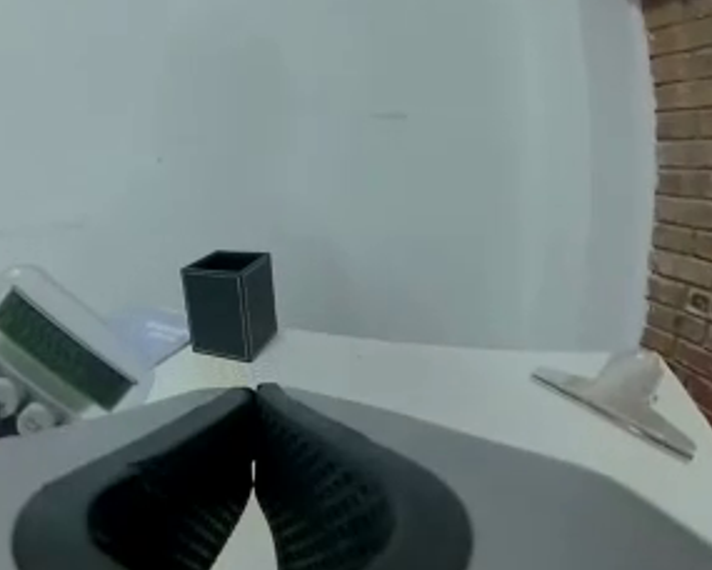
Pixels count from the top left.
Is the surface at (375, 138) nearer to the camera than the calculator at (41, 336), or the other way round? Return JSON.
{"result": "calculator at (41, 336)"}

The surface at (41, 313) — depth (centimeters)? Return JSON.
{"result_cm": 12.3}

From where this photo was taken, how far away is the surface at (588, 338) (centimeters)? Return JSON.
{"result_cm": 94.2}

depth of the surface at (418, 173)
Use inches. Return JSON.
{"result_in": 33.2}

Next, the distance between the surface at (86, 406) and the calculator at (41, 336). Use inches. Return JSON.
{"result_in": 1.5}

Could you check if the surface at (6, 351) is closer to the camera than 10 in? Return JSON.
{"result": true}

